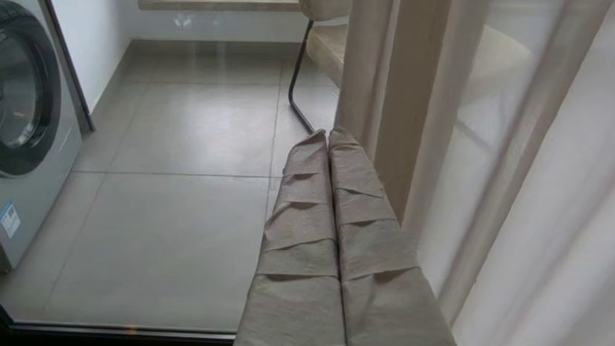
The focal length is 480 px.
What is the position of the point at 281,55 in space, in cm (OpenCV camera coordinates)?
(-11.6, -52.3, 214.9)

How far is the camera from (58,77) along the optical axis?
1.47 metres

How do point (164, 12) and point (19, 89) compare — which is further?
point (164, 12)

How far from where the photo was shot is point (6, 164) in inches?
48.29

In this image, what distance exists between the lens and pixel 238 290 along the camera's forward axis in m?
1.35

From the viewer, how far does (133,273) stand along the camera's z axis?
1.38m

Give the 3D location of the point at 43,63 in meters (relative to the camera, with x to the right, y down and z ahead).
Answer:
(-0.788, -0.327, 1.391)

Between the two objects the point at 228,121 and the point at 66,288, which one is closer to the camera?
the point at 66,288

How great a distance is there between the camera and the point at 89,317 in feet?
4.20

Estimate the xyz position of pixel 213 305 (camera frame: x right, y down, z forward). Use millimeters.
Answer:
(-260, 370, 1318)

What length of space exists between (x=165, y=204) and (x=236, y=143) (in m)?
0.36

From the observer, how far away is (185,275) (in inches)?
54.33

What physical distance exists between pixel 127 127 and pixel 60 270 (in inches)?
24.91

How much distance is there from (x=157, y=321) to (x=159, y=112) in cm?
89.3

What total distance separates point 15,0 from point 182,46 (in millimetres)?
925

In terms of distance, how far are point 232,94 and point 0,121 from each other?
92.0 cm

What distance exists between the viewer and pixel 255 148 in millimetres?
1756

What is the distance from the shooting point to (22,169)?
130.2cm

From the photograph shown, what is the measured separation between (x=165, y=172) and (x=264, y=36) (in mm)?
826

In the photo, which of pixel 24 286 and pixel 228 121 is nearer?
pixel 24 286

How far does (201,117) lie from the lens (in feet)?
6.11
